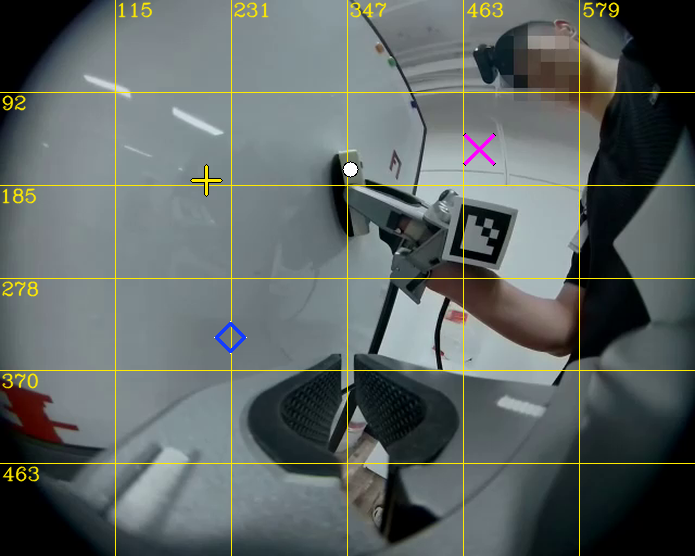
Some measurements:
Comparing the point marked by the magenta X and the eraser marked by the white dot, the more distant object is the point marked by the magenta X.
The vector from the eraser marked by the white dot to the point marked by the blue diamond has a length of 23.9 cm.
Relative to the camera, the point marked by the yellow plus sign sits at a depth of 10.8 cm.
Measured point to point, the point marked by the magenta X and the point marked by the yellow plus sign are 173.0 cm apart.
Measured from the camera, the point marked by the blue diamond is 15.5 cm away.
